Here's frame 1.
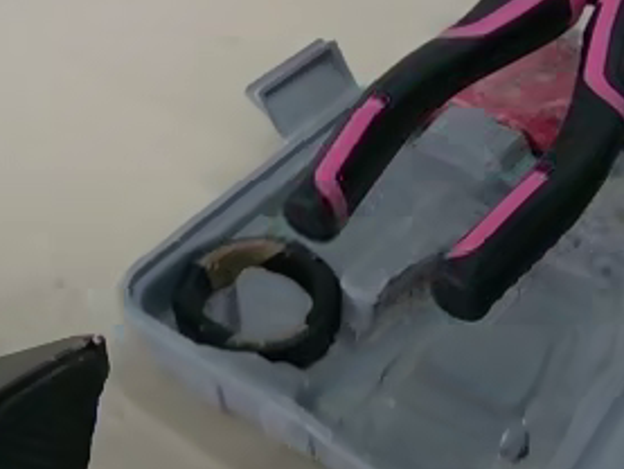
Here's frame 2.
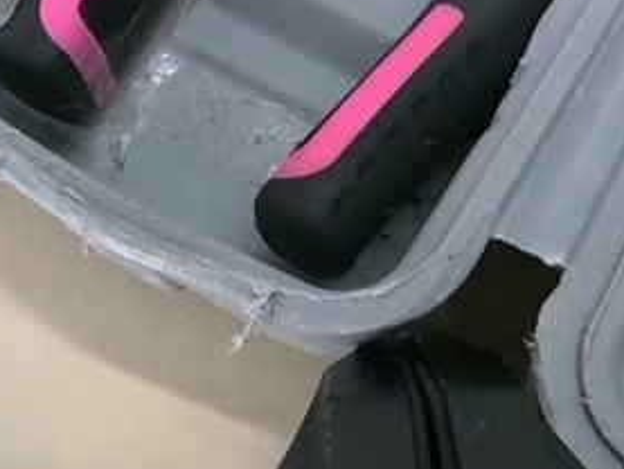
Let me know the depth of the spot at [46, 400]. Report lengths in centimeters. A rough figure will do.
11 centimeters
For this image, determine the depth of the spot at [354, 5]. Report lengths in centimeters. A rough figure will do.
11 centimeters
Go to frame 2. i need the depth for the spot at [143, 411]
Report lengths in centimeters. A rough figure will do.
11 centimeters
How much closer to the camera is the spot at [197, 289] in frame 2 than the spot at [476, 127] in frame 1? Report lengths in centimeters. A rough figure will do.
20 centimeters
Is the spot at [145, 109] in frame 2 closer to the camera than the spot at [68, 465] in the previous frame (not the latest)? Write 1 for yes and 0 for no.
0
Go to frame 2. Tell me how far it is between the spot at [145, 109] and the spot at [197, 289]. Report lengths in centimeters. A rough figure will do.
3 centimeters
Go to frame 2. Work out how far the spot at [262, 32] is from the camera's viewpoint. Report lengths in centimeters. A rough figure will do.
12 centimeters
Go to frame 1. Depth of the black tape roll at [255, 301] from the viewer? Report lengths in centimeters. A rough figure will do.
24 centimeters
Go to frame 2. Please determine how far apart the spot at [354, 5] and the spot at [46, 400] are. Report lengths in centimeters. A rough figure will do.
6 centimeters
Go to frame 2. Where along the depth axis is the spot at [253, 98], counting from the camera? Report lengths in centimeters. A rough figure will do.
11 centimeters
